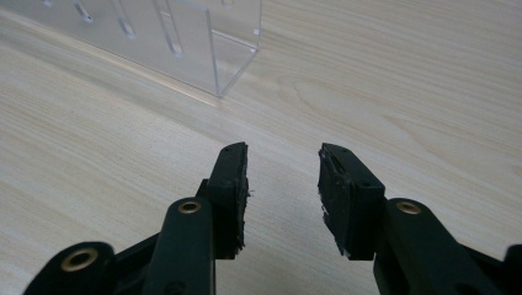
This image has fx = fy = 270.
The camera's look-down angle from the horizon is 58°.
